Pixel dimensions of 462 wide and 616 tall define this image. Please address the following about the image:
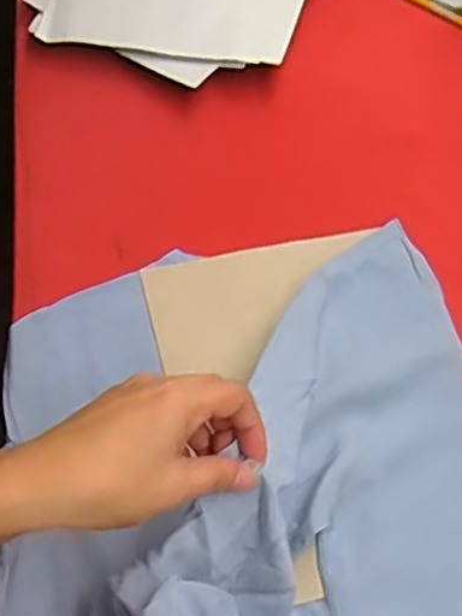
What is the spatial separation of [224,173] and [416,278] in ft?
0.672

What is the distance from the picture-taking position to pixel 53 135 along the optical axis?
61.2 centimetres

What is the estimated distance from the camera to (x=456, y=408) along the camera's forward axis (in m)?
0.483

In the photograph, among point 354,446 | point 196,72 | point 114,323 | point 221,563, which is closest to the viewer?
point 221,563

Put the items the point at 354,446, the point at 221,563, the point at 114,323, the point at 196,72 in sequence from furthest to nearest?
the point at 196,72 → the point at 114,323 → the point at 354,446 → the point at 221,563

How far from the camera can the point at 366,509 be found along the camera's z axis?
440 mm

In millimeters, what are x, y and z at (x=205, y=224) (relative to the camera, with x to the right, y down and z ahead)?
(-24, -74, 631)

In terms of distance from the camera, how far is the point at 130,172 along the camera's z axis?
24.71 inches

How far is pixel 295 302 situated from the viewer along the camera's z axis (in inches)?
19.25

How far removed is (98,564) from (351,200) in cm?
38.6

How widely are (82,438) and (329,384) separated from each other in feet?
0.643

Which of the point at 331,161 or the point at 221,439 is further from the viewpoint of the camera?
the point at 331,161

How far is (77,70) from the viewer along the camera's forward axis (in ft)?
2.095

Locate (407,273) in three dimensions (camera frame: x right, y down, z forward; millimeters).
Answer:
(129, -25, 533)

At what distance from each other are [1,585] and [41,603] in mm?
27

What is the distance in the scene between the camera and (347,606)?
0.406 m

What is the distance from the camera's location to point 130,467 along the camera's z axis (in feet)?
1.043

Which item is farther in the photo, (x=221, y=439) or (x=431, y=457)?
(x=431, y=457)

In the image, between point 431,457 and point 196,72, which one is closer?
point 431,457

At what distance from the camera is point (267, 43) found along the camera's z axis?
2.090 feet

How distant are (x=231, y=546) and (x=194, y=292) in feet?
0.704

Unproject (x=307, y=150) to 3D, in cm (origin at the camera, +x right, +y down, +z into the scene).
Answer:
(6.7, -14.0, 64.1)

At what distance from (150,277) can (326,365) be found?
0.489 feet
